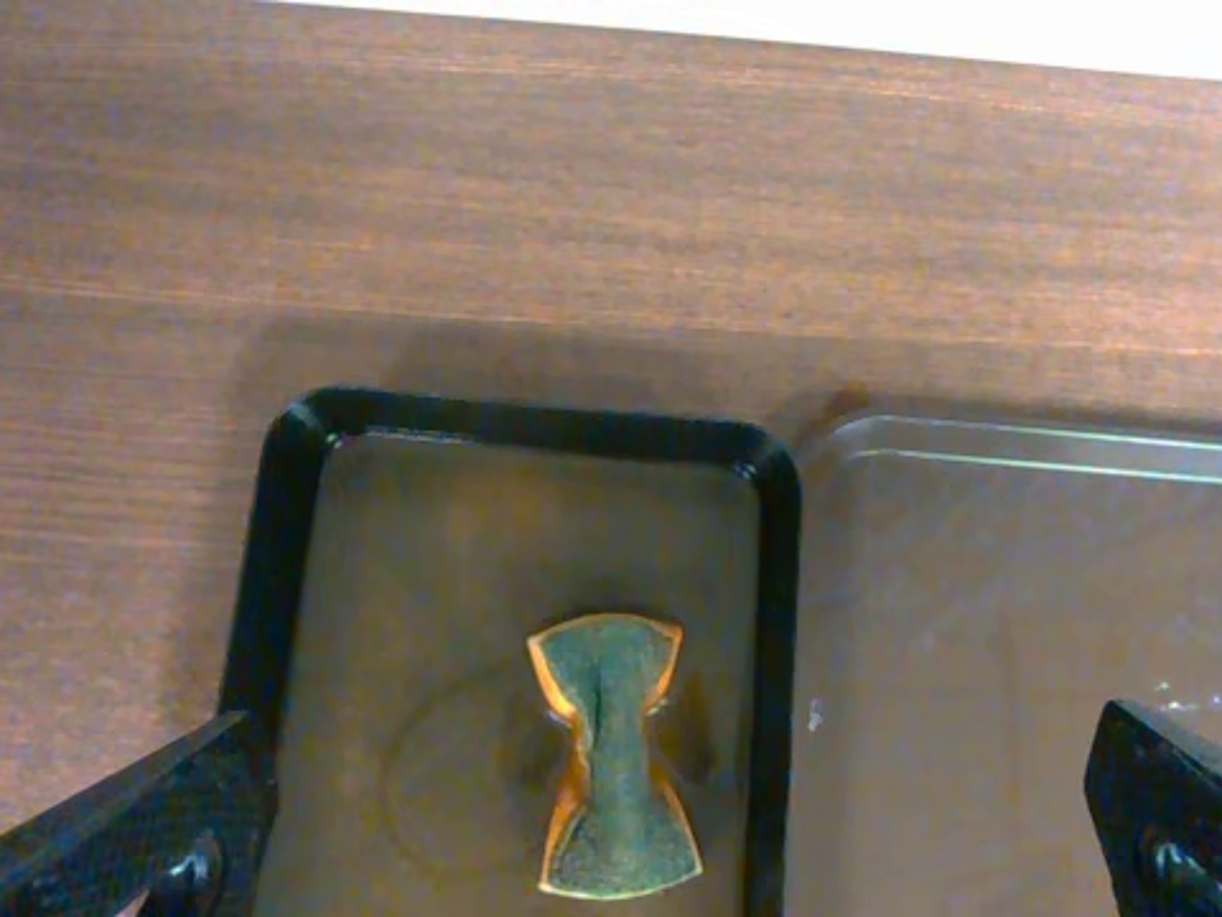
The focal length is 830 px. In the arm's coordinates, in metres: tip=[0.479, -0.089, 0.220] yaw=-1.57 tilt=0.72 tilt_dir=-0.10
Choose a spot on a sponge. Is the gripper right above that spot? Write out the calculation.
Sponge: pixel (609, 750)
Spot straight below the gripper: (633, 704)
Gap right in the image ≈ -0.008 m
Gap up in the image ≈ -0.015 m
Image right, in the arm's axes = (cos(yaw), sin(yaw)) = (cos(-1.57), sin(-1.57)) = (0.001, -1.000)
Image up, in the arm's axes = (-sin(yaw), cos(yaw)) = (1.000, 0.001)
Move = gap right × image right + gap up × image up = -0.008 × (0.001, -1.000) + (-0.015) × (1.000, 0.001) = (-0.015, 0.008) m
Target = tip + move = (0.479, -0.089) + (-0.015, 0.008) = (0.464, -0.081) m
Length of the move = √((-0.015)² + 0.008²) = 0.017 m
Lined up (within 0.02 m)? 0.017 < 0.02, so yes
